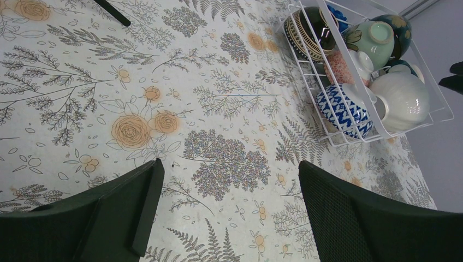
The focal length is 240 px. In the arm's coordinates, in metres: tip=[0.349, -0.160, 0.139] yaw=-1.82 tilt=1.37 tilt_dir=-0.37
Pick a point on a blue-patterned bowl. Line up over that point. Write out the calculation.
Blue-patterned bowl: pixel (359, 112)
Where the gripper would land: (165, 196)
Offset right in the image ~ 0.273 m
Offset up in the image ~ 0.152 m
Image right, in the arm's axes = (cos(yaw), sin(yaw)) = (cos(-1.82), sin(-1.82)) = (-0.247, -0.969)
Image up, in the arm's axes = (-sin(yaw), cos(yaw)) = (0.969, -0.247)
Move = offset right * image right + offset up * image up = 0.273 * (-0.247, -0.969) + 0.152 * (0.969, -0.247) = (0.080, -0.302) m
New position = tip + move = (0.349, -0.160) + (0.080, -0.302) = (0.429, -0.462) m
Distance to move = sqrt(0.080**2 + (-0.302)**2) = 0.312 m
Lined up before moving (within 0.02 m)? 0.312 >= 0.02, so no
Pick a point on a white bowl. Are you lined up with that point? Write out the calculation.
White bowl: pixel (399, 89)
Where the gripper would land: (165, 196)
Offset right in the image ~ 0.370 m
Offset up in the image ~ 0.215 m
Image right, in the arm's axes = (cos(yaw), sin(yaw)) = (cos(-1.82), sin(-1.82)) = (-0.247, -0.969)
Image up, in the arm's axes = (-sin(yaw), cos(yaw)) = (0.969, -0.247)
Move = offset right * image right + offset up * image up = 0.370 * (-0.247, -0.969) + 0.215 * (0.969, -0.247) = (0.117, -0.412) m
New position = tip + move = (0.349, -0.160) + (0.117, -0.412) = (0.466, -0.572) m
Distance to move = sqrt(0.117**2 + (-0.412)**2) = 0.428 m
Lined up (within 0.02 m)? 0.428 >= 0.02, so no
